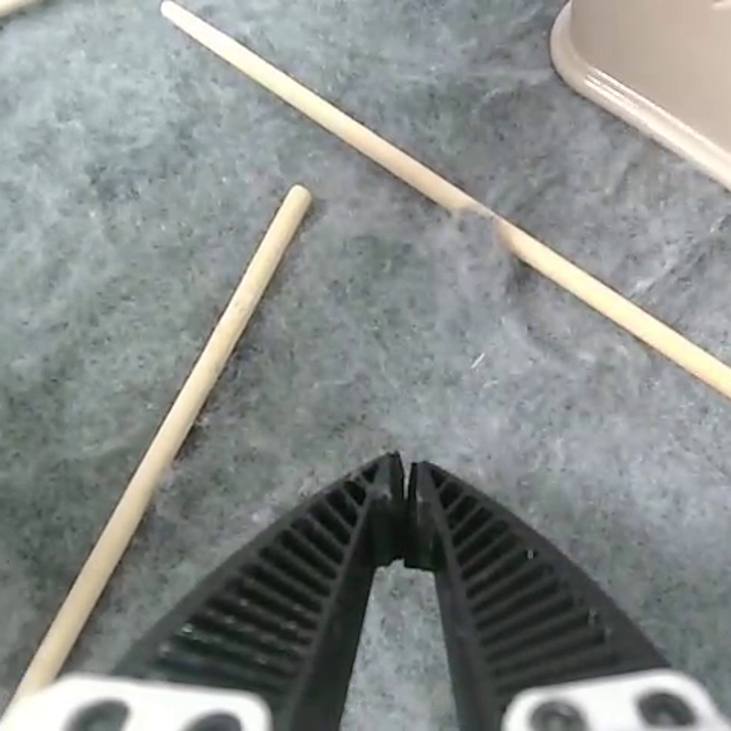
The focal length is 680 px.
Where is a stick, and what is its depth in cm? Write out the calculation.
Pixel: (104, 556)
Opposite edges: (31, 692), (305, 189)
Span in the image = √((305 − 31)² + (692 − 189)²) = 573 px
Real span ≈ 12.7 cm
Distance = focal length × real span / span in the image = 680 × 12.7 / 573 = 15.1 cm
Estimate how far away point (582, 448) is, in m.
0.155
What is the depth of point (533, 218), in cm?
17.1
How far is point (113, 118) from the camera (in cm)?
18.3
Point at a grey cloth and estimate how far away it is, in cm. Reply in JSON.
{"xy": [125, 168], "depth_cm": 17.9}
